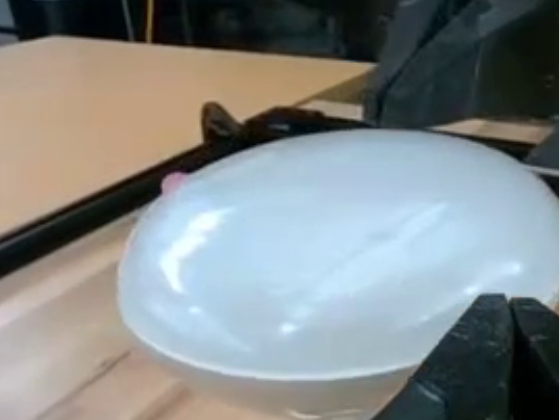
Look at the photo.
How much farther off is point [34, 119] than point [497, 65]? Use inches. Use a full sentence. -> How much farther point [34, 119] is than point [497, 65] from the camera: 25.0 inches.
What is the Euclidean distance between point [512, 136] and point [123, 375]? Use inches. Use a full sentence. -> Point [512, 136] and point [123, 375] are 16.0 inches apart.
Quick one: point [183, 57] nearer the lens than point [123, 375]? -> no
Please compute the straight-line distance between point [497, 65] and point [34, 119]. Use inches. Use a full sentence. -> distance from point [497, 65] to point [34, 119] is roughly 28.3 inches
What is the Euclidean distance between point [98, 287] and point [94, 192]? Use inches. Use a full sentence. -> The direct distance between point [98, 287] and point [94, 192] works out to 6.8 inches.
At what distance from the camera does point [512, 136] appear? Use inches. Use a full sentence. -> The z-distance from the camera to point [512, 136] is 23.8 inches.
